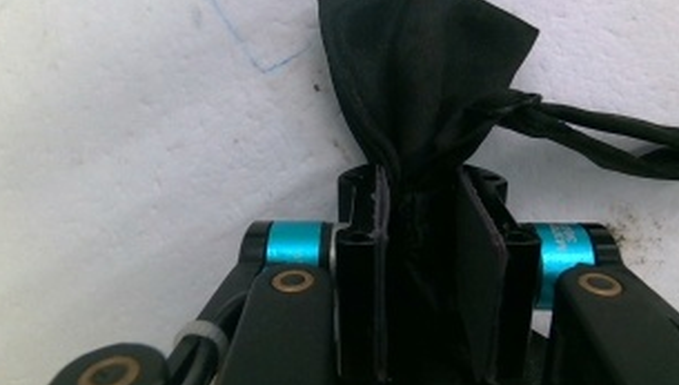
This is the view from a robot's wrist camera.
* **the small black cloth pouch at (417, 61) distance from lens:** 8.7 centimetres.
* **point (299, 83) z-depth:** 11.4 centimetres.
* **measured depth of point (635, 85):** 11.1 centimetres.
